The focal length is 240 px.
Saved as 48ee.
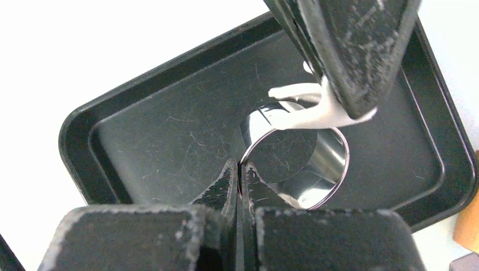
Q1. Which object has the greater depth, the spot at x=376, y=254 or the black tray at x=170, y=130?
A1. The black tray at x=170, y=130.

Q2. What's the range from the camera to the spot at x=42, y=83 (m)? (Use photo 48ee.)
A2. Approximately 0.241 meters.

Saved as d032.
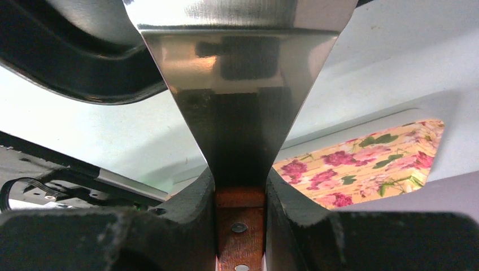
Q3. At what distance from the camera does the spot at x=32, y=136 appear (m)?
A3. Approximately 0.198 meters.

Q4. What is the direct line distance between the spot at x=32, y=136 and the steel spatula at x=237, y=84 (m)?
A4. Approximately 0.215 meters.

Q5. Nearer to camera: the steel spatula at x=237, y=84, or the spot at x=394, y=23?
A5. The steel spatula at x=237, y=84.

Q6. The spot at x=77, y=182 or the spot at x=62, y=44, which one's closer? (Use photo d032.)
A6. The spot at x=62, y=44.

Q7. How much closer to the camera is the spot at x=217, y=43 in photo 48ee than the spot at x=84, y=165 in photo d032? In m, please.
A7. 0.036 meters.

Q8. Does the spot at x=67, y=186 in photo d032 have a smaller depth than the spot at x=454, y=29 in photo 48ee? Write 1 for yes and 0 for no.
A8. 0

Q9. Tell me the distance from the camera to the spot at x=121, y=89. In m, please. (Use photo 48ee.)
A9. Approximately 0.216 meters.

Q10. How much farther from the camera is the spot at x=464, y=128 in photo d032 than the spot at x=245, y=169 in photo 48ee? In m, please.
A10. 0.121 meters.

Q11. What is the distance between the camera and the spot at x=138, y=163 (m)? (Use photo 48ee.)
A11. Approximately 0.246 meters.

